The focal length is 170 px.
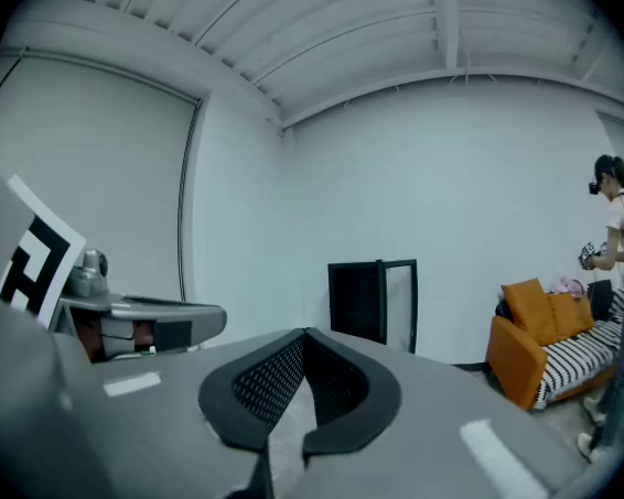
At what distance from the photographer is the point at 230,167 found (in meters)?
1.253

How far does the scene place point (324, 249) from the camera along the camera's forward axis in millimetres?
1662

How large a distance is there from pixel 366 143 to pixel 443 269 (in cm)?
133.6

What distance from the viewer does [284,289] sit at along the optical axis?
1701 millimetres

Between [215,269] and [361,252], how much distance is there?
1.209 meters

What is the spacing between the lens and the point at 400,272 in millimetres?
1185

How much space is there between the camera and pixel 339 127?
158.2cm

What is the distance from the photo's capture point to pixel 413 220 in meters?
1.254

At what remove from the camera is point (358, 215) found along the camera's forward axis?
1.496 m

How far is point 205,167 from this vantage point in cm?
106.0

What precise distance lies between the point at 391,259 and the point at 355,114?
1.562 meters

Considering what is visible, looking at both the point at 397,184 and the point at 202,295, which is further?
the point at 397,184

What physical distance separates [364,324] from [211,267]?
4.258 ft

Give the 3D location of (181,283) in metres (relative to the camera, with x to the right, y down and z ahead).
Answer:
(-0.963, 0.249, 1.025)

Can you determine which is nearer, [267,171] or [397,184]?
[397,184]

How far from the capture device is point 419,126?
1.178 metres

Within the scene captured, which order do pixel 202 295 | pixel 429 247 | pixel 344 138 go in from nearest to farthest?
pixel 202 295 → pixel 429 247 → pixel 344 138

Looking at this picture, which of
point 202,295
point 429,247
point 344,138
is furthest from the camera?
point 344,138

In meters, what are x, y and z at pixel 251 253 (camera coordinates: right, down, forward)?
(-0.518, 0.037, 1.387)

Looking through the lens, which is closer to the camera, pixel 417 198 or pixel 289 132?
pixel 417 198

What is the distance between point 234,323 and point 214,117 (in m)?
1.738

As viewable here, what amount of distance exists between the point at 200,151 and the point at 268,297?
53.76 inches

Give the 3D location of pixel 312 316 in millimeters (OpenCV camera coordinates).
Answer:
(7, 725, 1717)
